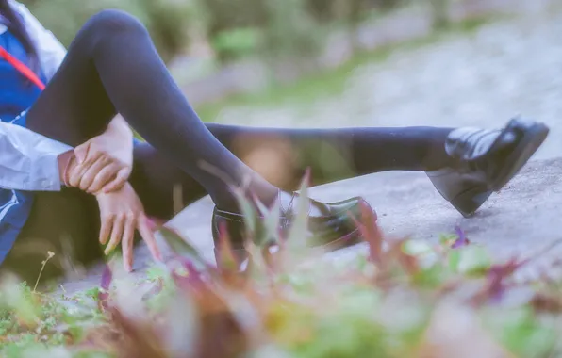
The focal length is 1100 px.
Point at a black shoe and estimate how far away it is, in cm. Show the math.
Location: (321, 223)
Endpoints: (213, 231), (375, 216)
Span in the image = √((375 - 213)² + (231 - 216)²) = 163 px
Physical span ≈ 24.4 cm
Depth = focal length × physical span / span in the image = 1100 × 24.4 / 163 = 164.7 cm
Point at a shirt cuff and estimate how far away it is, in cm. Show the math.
Location: (48, 170)
Endpoints: (41, 190), (59, 143)
Span in the image = √((59 - 41)² + (190 - 143)²) = 50 px
Physical span ≈ 7.8 cm
Depth = focal length × physical span / span in the image = 1100 × 7.8 / 50 = 171.6 cm
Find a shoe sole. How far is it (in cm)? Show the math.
Location: (504, 172)
Endpoints: (460, 212), (548, 128)
Span in the image = √((548 - 460)² + (212 - 128)²) = 122 px
Physical span ≈ 17.8 cm
Depth = focal length × physical span / span in the image = 1100 × 17.8 / 122 = 160.5 cm
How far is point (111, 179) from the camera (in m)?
1.71
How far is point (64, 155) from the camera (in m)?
1.71
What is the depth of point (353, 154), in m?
1.79
